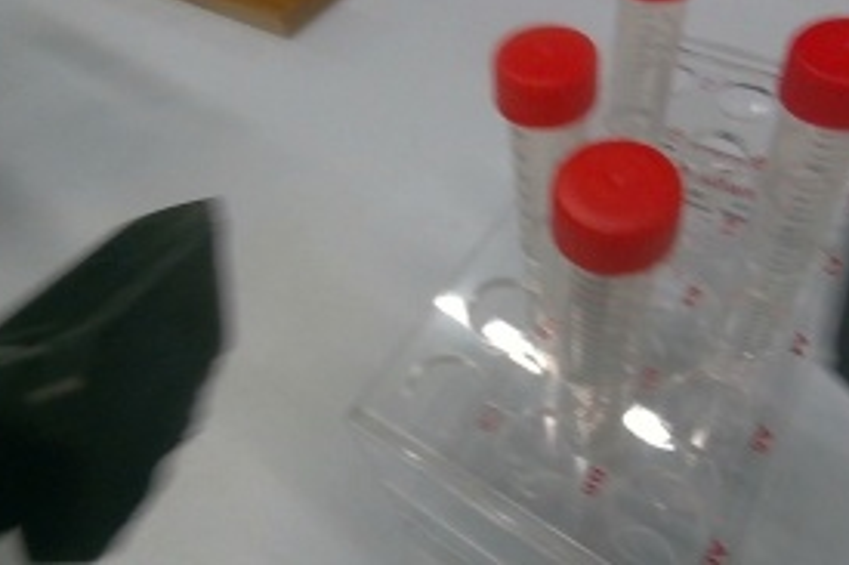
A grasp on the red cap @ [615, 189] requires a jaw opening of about 19 millimeters.
